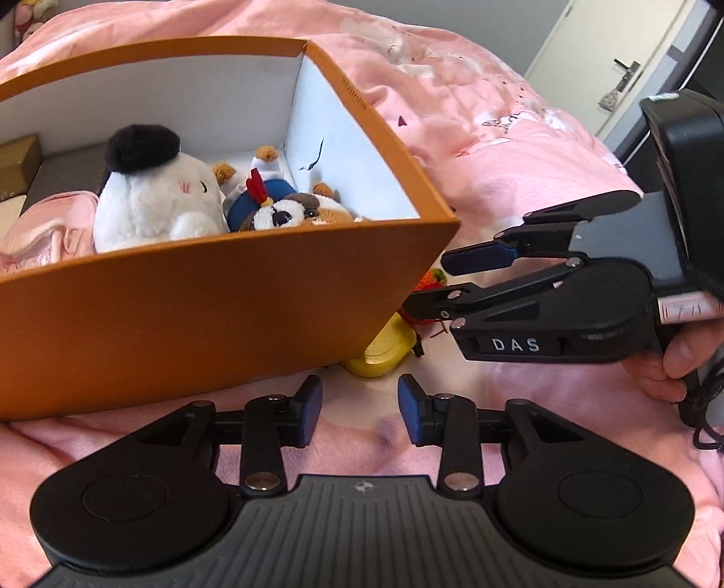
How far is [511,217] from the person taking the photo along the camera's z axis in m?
0.239

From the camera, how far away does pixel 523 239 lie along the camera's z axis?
0.597 feet

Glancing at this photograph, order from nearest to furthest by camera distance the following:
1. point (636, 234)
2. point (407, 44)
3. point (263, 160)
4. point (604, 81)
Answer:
1. point (636, 234)
2. point (263, 160)
3. point (407, 44)
4. point (604, 81)

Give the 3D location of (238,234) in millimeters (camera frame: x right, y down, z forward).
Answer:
(-32, -18, 81)

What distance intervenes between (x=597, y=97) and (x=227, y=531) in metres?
2.377

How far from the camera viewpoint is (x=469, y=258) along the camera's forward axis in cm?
21.1

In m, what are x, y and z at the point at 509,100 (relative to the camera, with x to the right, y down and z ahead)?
(0.355, -0.492, 0.656)

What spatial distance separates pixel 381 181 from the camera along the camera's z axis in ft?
0.507

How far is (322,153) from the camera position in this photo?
211 mm

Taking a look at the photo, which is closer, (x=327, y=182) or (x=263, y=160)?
(x=263, y=160)

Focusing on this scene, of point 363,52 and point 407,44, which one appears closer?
point 363,52

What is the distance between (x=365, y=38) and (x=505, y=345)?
50.1 cm

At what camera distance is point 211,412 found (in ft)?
0.286

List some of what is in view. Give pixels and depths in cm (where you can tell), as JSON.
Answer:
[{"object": "orange box", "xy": [181, 317], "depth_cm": 9.8}, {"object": "door", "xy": [601, 68], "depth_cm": 129.0}, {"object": "pink pouch", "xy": [35, 230]}, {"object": "white plush", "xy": [159, 200], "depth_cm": 12.4}, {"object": "brown dog plush", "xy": [289, 212], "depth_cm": 15.4}]

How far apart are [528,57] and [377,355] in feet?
8.633

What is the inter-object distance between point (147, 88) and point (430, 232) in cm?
24.2

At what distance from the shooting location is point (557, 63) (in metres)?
1.583

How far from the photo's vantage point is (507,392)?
0.198 m
